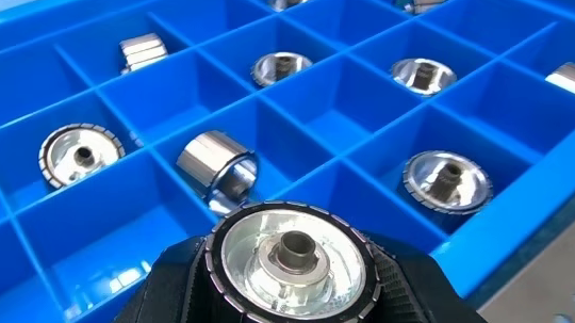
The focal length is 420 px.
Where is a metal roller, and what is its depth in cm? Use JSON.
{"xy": [291, 271], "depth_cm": 8.0}
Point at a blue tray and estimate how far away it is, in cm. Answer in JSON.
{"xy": [37, 265], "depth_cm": 14.4}
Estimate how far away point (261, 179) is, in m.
0.200
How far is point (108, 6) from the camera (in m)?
0.221
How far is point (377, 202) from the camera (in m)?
0.154
